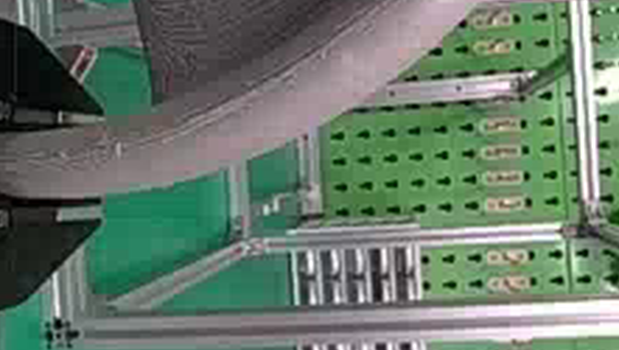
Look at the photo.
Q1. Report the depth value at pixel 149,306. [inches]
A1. 19.1

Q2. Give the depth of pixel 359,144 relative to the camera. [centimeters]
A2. 118.1

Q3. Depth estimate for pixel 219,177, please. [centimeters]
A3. 74.6

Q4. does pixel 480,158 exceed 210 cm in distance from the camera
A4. No

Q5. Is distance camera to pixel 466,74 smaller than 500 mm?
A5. No

